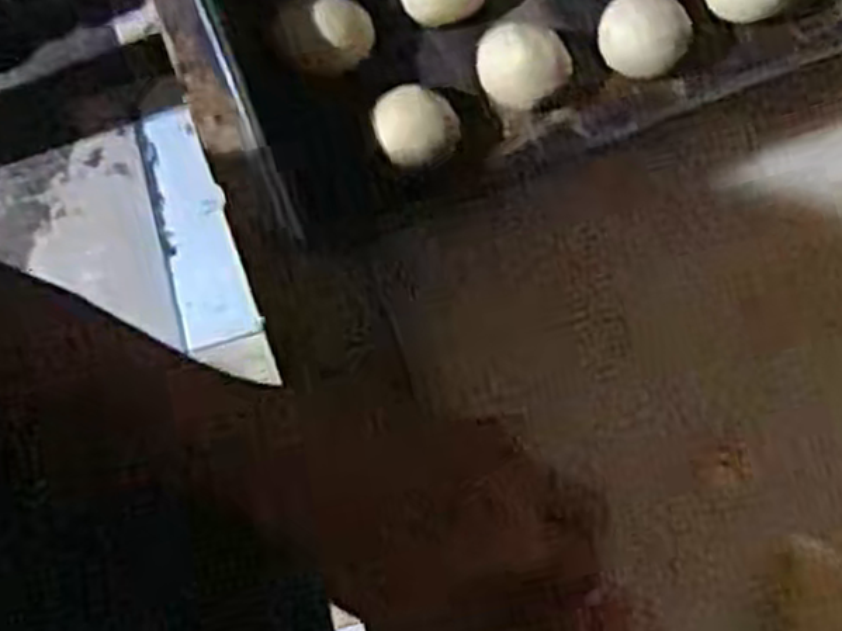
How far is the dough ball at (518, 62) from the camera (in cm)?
56.1
